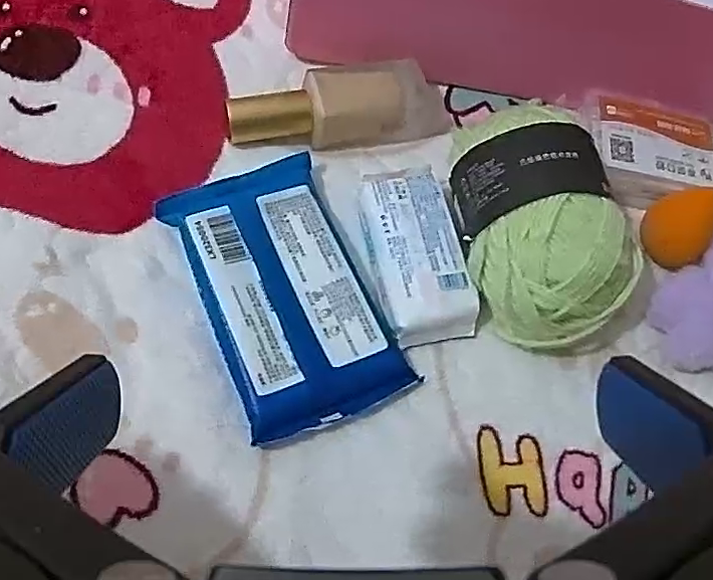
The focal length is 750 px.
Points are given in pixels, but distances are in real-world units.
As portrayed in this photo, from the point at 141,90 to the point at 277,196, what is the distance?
0.348 feet

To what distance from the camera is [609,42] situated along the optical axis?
15.22 inches

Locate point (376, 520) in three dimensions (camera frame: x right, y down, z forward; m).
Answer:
(0.009, 0.108, 0.341)

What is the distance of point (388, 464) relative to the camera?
354mm

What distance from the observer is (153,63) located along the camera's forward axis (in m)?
0.403

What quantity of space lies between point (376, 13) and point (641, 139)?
16.9 centimetres

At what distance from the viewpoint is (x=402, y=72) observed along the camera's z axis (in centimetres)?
40.9

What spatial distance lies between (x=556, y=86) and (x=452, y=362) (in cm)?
17.9

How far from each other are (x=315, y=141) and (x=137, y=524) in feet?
0.706

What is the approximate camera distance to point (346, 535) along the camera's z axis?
13.22 inches

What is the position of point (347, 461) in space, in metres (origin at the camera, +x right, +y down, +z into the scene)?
(-0.004, 0.082, 0.352)

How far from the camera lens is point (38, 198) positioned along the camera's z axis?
0.364 metres

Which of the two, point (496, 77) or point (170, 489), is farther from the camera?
point (496, 77)

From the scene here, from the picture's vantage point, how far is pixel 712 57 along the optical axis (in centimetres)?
38.4

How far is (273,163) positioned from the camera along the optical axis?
375 millimetres
